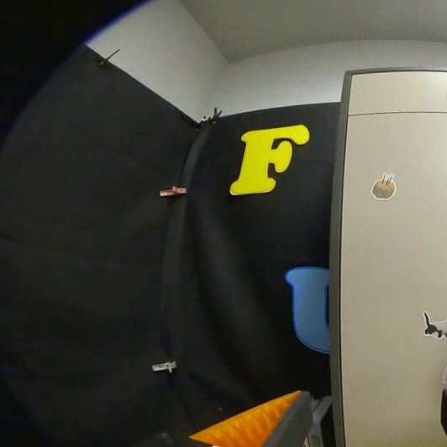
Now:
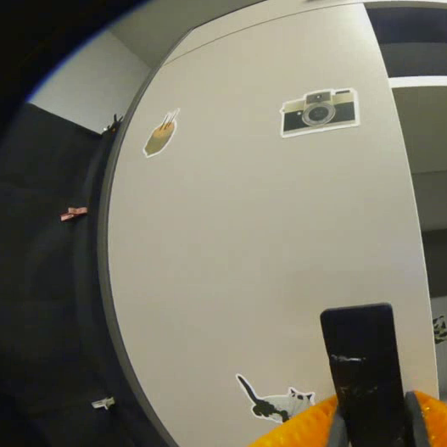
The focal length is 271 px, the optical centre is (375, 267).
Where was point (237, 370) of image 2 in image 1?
[422, 309]
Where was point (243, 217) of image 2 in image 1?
[441, 246]
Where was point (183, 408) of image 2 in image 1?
[370, 336]
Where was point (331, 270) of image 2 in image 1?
out of view
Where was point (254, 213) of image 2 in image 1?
[446, 245]
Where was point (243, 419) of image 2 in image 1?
[413, 337]
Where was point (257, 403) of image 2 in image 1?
[426, 326]
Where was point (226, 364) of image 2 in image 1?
[417, 307]
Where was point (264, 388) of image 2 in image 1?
[433, 318]
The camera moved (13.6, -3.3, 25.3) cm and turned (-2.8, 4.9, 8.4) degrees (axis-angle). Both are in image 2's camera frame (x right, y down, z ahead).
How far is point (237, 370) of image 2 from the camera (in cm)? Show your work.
Same point in image 1: (422, 309)
Lens distortion: too large to triangulate
Estimated depth: about 15.1 cm
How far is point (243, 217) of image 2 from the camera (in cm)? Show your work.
Same point in image 1: (441, 246)
Lens distortion: too large to triangulate
Estimated depth: about 14.6 cm
